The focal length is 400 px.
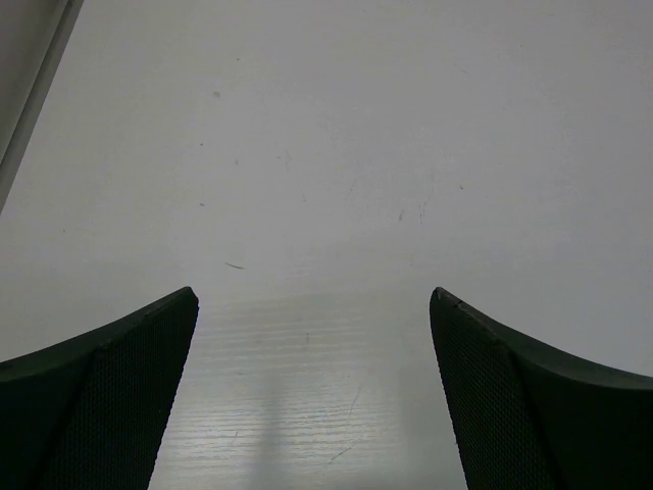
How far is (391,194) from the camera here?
27.3 centimetres

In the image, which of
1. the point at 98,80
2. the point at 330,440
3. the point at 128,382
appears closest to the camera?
the point at 128,382

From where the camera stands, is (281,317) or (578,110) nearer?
(281,317)

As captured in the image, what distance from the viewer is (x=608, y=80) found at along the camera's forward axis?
317mm

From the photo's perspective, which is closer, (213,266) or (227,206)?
(213,266)

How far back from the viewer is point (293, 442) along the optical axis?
0.202 meters

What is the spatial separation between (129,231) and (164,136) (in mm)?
86

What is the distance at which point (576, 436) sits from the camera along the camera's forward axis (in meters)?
0.060

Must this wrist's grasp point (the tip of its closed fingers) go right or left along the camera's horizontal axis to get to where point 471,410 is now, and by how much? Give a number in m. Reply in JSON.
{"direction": "right", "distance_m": 0.044}

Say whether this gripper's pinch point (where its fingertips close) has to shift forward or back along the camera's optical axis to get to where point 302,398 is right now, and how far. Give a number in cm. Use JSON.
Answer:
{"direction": "forward", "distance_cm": 6.2}

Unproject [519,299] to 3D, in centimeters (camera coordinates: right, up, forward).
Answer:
(11.3, -3.0, 23.3)

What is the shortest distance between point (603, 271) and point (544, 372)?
20.9 centimetres

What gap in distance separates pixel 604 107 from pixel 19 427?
1.249ft

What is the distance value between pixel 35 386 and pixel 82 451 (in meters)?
0.022

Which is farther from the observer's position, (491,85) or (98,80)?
(98,80)

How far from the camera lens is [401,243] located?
0.835ft

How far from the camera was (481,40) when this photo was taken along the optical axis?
1.143 feet

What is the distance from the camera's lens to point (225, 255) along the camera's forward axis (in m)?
0.256

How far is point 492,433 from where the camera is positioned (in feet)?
0.298

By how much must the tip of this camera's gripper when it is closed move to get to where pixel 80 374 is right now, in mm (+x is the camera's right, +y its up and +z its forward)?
(-43, -8, -71)

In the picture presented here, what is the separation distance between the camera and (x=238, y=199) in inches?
10.87

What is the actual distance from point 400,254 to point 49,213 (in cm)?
24.3

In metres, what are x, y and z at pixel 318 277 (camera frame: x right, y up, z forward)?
(-0.005, -0.017, 0.246)

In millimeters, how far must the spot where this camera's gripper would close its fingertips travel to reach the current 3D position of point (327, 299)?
90

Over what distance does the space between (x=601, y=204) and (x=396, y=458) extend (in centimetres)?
20.8

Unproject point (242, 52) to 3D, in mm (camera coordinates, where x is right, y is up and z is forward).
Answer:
(-75, 174, 354)

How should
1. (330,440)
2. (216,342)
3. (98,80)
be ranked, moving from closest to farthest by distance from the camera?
1. (330,440)
2. (216,342)
3. (98,80)
